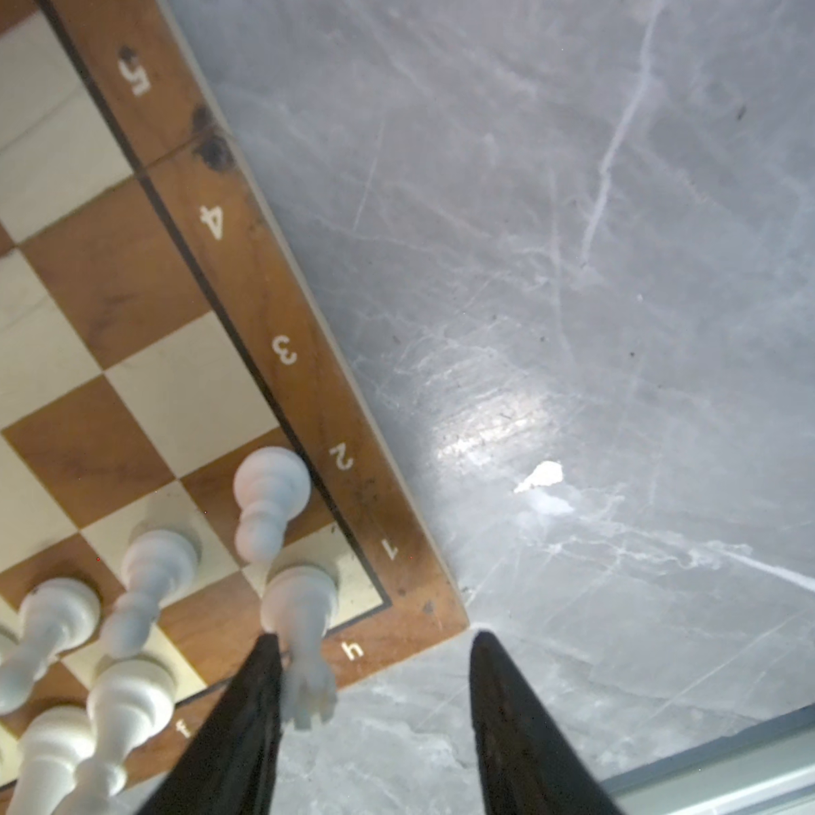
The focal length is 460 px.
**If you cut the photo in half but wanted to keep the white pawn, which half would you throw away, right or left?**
Right.

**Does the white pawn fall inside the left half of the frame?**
Yes.

